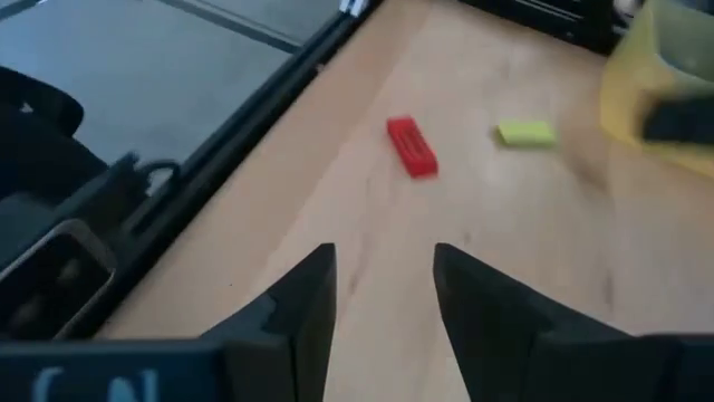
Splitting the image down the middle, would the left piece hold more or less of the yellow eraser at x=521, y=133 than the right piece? Less
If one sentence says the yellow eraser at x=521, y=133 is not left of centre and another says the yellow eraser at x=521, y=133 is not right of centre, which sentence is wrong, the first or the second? The second
